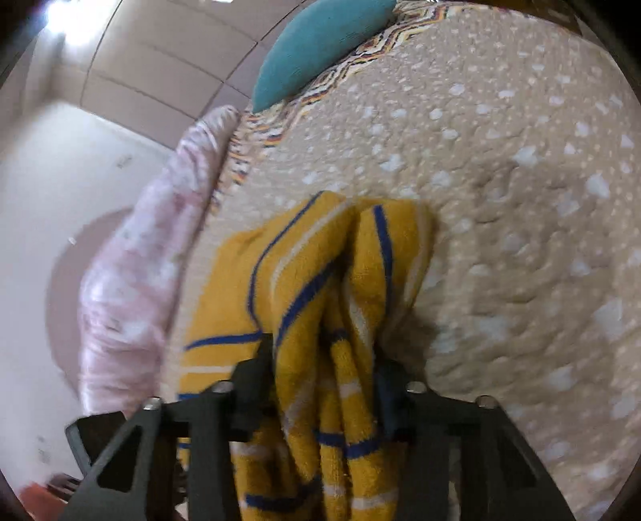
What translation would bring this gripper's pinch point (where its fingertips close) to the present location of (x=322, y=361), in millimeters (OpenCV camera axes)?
(2, 0, -29)

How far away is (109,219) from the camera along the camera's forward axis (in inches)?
46.86

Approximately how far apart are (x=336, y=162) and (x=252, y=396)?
0.213m

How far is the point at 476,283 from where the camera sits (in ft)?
0.317

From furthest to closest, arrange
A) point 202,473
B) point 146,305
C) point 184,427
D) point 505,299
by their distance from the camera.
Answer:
point 146,305 → point 505,299 → point 184,427 → point 202,473

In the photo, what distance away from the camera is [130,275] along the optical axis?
522 millimetres

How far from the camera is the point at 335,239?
111 mm

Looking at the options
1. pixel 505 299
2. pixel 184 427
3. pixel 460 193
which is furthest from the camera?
pixel 460 193

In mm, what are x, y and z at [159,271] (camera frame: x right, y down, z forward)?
(-419, -12, 563)

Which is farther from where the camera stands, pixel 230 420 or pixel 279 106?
pixel 279 106

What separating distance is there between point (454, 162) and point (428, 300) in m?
0.087

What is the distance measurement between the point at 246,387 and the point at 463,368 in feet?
0.296

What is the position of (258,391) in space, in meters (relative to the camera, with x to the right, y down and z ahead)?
(-0.020, 0.041, 0.079)

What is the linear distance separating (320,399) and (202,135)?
3.377 ft

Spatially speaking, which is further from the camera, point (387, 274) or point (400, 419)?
point (387, 274)

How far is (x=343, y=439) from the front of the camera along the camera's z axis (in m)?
0.082

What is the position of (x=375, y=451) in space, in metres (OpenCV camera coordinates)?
(0.023, 0.067, 0.074)

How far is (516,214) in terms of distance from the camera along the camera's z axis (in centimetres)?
8.7

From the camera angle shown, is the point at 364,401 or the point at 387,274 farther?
the point at 387,274

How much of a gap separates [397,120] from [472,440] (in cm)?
22.1

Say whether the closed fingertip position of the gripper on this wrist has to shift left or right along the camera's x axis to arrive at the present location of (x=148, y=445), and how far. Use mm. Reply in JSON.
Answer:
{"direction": "left", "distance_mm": 50}

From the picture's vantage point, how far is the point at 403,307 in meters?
0.118

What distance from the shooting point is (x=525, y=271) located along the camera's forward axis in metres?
0.079

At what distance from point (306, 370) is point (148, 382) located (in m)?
0.737

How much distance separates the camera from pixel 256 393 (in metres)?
0.078

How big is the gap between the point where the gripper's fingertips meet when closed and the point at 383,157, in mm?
146

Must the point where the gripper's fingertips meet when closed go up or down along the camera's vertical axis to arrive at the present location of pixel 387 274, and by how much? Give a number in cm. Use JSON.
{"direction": "up", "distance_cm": 3.7}
